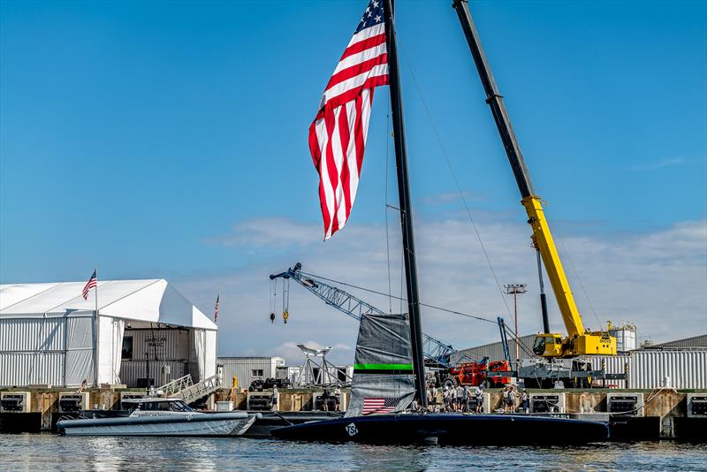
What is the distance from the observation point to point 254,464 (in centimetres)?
3334

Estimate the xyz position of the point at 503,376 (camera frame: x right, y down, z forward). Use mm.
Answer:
(8634, 8074, 56750)

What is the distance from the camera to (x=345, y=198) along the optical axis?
34.5m

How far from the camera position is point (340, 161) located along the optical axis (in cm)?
3453

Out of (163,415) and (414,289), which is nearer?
(414,289)

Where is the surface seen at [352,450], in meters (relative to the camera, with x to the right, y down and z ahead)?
(-0.05, 7.88, 36.22)

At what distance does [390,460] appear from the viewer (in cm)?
3297

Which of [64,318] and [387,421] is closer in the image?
[387,421]

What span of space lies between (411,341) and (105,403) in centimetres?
2525

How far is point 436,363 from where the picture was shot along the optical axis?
77312 mm

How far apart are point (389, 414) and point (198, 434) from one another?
13218 mm

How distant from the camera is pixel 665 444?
1667 inches

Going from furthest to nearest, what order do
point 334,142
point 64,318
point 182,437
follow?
1. point 64,318
2. point 182,437
3. point 334,142

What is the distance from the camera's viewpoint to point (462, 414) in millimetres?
37438

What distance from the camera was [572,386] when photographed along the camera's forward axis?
52.8 meters

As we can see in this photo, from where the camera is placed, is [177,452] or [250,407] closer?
[177,452]

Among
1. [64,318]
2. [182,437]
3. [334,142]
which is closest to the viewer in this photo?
[334,142]

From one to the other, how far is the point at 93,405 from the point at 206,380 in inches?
277

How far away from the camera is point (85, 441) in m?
44.3

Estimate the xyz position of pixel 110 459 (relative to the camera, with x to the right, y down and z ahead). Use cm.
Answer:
(-884, 810, 3575)

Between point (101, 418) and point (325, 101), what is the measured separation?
21.9 m

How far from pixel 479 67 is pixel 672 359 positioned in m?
19.9

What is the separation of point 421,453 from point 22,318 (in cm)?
3583
